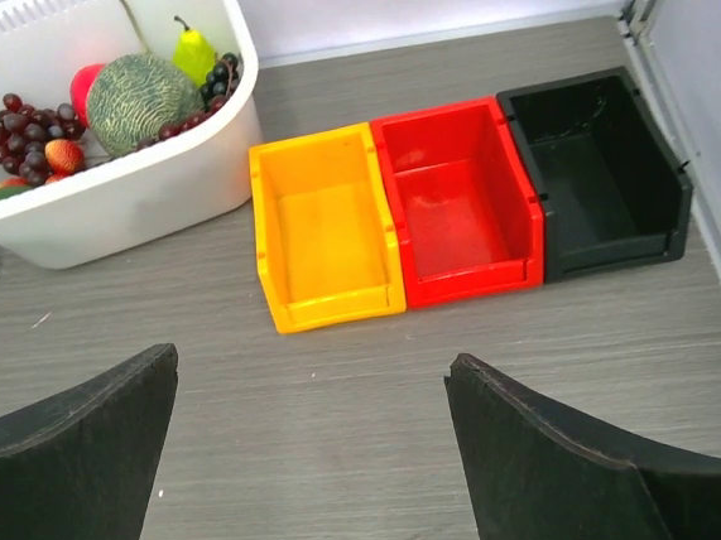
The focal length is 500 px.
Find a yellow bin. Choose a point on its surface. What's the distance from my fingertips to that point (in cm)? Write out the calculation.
Where the fingertips would meet: pixel (309, 362), depth ≈ 14.9 cm
Yellow bin: pixel (326, 242), depth ≈ 51.0 cm
Ahead = object depth − fingertip depth = 51.0 − 14.9 = 36.1 cm
Right of the fingertips ≈ 1.0 cm
Down from the fingertips ≈ -7.9 cm
Straight-line distance = √(ahead² + right² + down²) = √(36.1² + 1.0² + (-7.9)²) = 37.0 cm
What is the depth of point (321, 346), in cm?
47.0
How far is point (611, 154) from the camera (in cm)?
49.1
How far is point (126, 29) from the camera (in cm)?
55.9
